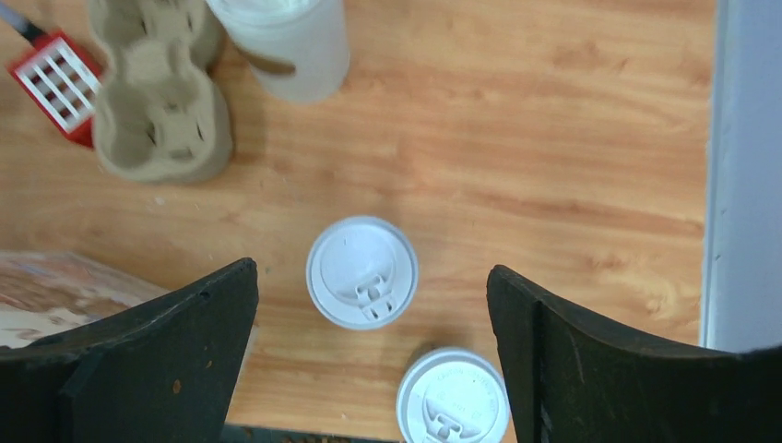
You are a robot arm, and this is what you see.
In the photo, the white lid at pixel (362, 262) is found to the left of the gripper.
Measured along the approach axis, the fingertips are short of the white lid at pixel (362, 262) by 3.5 in.
